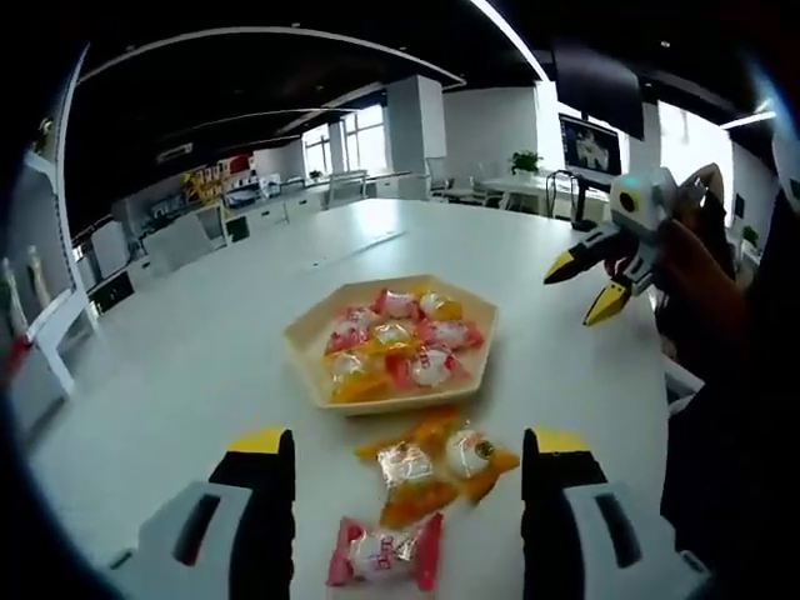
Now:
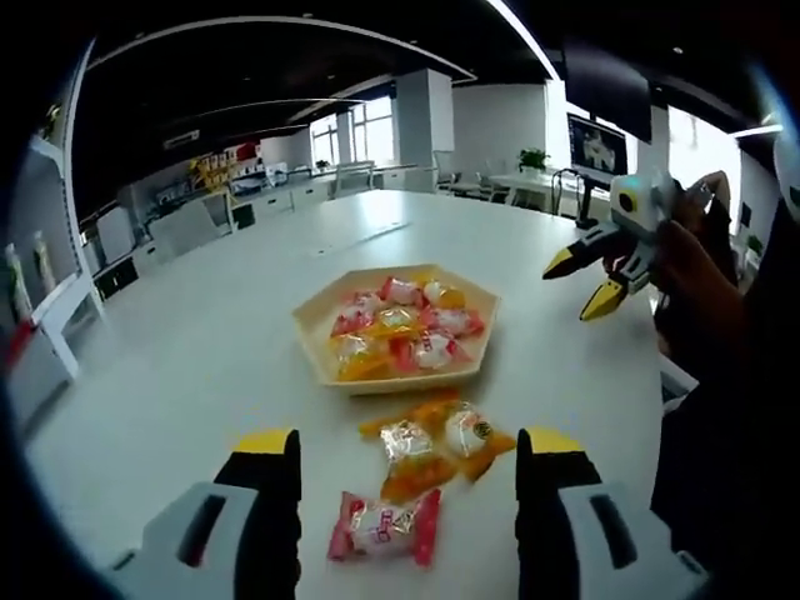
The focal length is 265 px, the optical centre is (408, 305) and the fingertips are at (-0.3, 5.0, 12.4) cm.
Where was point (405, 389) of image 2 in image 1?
[402, 408]
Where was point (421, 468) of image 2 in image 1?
[422, 491]
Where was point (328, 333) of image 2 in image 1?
[321, 351]
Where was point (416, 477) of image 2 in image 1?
[416, 501]
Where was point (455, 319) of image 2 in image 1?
[453, 332]
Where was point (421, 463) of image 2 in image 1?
[422, 486]
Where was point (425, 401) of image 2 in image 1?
[424, 421]
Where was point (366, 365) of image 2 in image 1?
[362, 385]
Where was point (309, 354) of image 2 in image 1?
[302, 374]
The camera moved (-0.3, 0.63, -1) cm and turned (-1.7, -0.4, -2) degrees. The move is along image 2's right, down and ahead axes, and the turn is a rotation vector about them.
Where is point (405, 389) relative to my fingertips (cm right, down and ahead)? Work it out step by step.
Same point in image 1: (402, 408)
Lens distortion: too large to triangulate
Estimated depth ≈ 19.6 cm
Right of the camera ≈ -0.2 cm
Down from the camera ≈ 6.4 cm
Offset = (right, down, depth) - fingertips = (-0.2, 6.4, 19.6) - (-0.3, 5.0, 12.4) = (0.1, 1.4, 7.2) cm
Is that point where the fingertips would close? no
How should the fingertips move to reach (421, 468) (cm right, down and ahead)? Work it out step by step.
Same point in image 1: (422, 491)
Lens distortion: too large to triangulate
Estimated depth ≈ 14.0 cm
Right of the camera ≈ 0.8 cm
Down from the camera ≈ 9.9 cm
Offset = (right, down, depth) - fingertips = (0.8, 9.9, 14.0) - (-0.3, 5.0, 12.4) = (1.1, 4.9, 1.6) cm
Is that point where the fingertips would close? no
